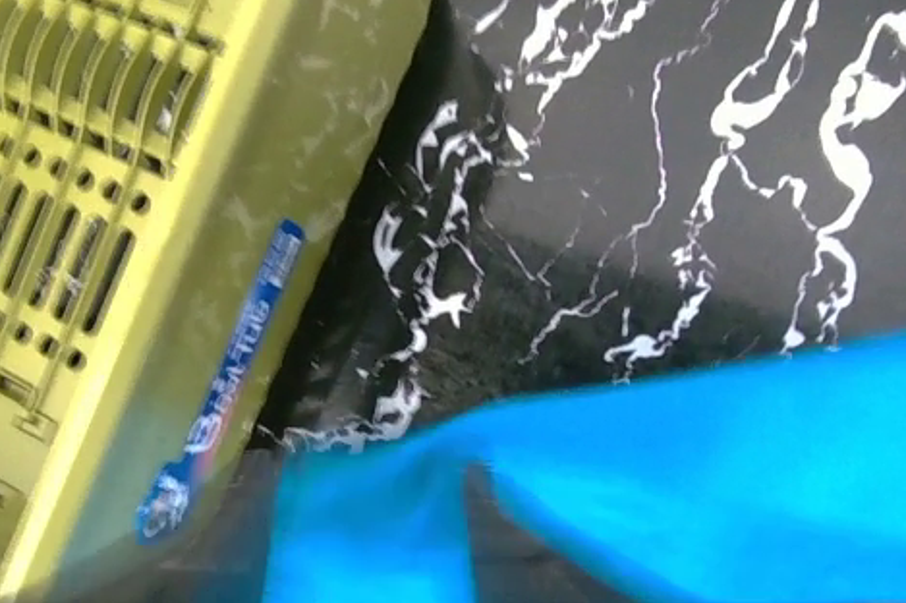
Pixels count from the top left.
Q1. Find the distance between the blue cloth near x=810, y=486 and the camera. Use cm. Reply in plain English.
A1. It's roughly 28.5 centimetres from the lens.

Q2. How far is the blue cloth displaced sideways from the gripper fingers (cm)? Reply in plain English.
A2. Something like 16.7 centimetres right.

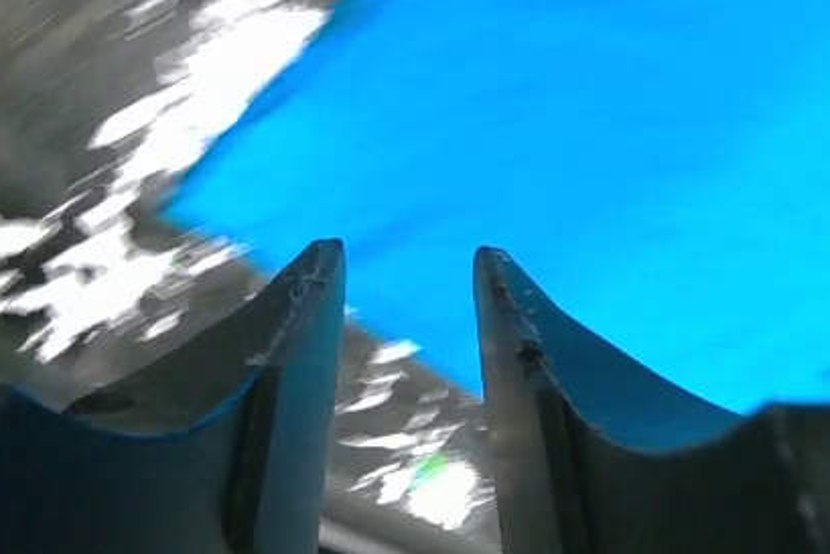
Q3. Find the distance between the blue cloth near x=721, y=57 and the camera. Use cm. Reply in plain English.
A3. It's roughly 22.8 centimetres from the lens.

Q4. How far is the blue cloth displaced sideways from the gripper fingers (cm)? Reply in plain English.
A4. Something like 8.9 centimetres right.

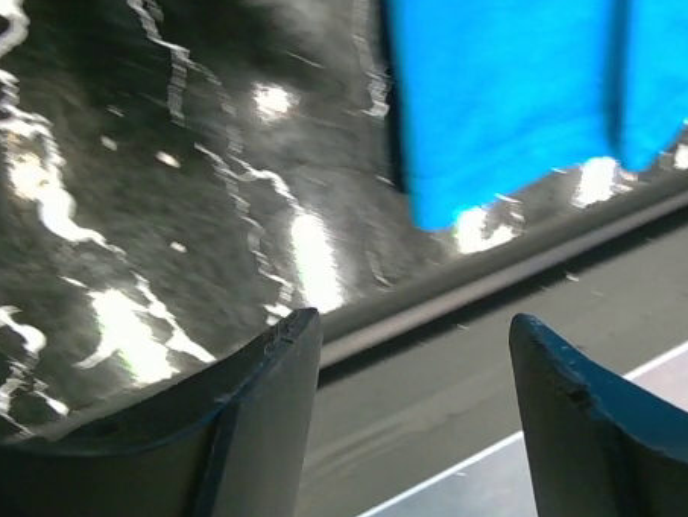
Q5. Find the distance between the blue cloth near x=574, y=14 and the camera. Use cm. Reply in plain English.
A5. It's roughly 18.8 centimetres from the lens.

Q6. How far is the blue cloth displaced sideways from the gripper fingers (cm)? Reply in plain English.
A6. Something like 5.0 centimetres right.

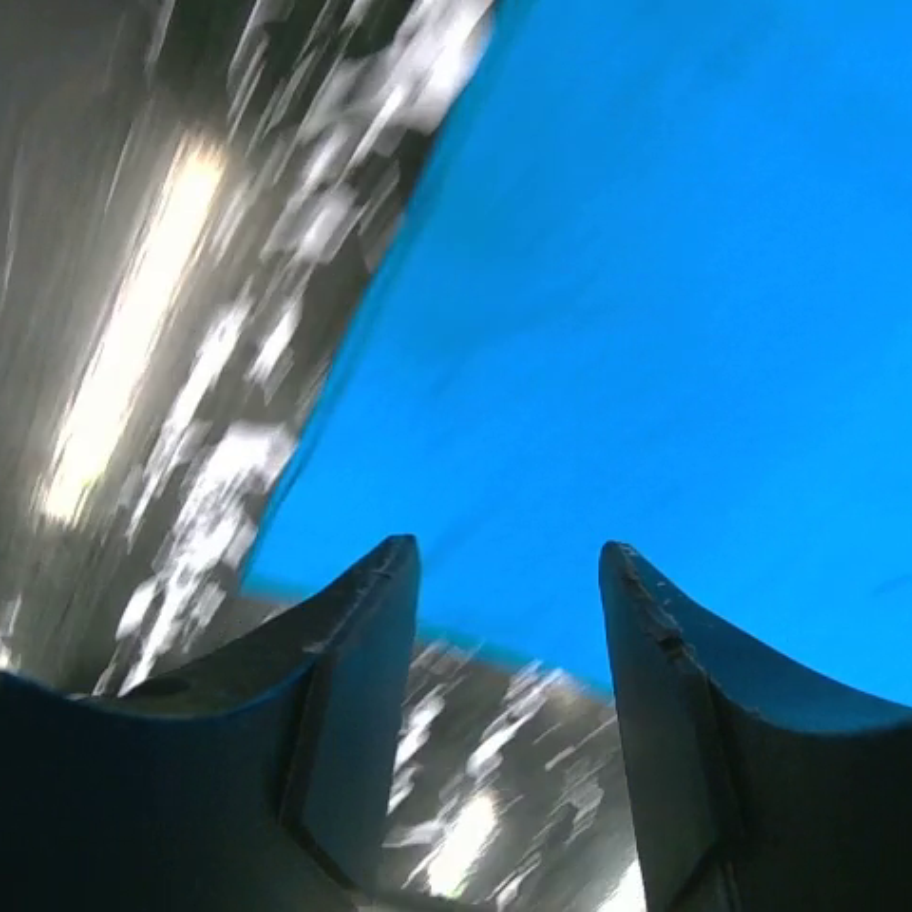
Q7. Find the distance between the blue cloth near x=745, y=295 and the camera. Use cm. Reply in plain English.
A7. It's roughly 25.9 centimetres from the lens.

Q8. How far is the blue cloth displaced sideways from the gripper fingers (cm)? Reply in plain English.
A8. Something like 8.1 centimetres right.

